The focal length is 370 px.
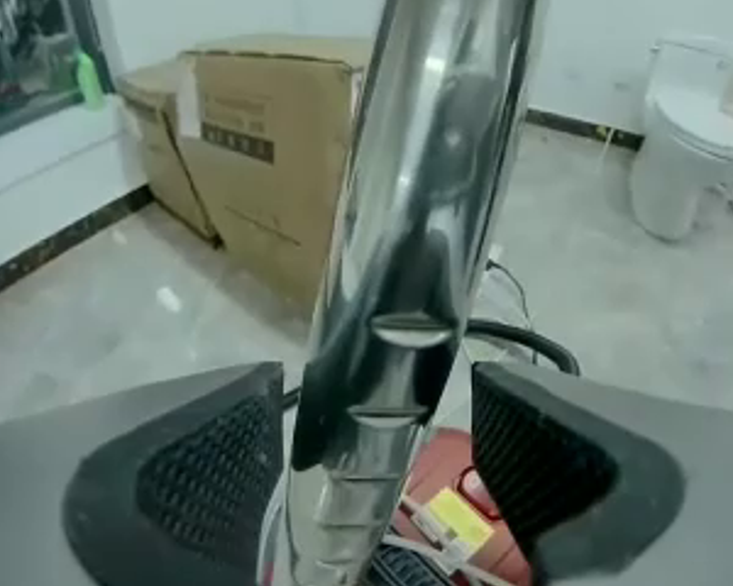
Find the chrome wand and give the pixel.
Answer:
(421, 174)

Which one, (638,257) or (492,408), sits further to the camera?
(638,257)

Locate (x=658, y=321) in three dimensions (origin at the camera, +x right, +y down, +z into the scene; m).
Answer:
(0.809, 0.124, 0.897)

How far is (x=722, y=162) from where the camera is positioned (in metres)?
0.717

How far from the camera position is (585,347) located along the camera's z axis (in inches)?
34.24

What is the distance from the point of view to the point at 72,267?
114.4cm

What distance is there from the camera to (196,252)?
1.190 m

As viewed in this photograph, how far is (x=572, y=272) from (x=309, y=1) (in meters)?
1.667

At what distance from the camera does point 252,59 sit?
539 mm

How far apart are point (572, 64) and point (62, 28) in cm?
229.8

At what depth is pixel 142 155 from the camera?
1116 mm

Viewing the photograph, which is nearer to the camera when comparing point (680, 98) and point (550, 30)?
point (680, 98)

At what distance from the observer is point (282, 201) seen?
2.215 ft

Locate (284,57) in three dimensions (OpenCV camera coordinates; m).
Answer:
(-0.138, -0.372, 0.502)

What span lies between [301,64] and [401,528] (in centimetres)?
58.6

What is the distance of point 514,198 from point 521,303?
1.700ft

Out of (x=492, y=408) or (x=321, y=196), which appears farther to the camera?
(x=321, y=196)

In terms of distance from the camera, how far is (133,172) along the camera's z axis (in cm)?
125.7
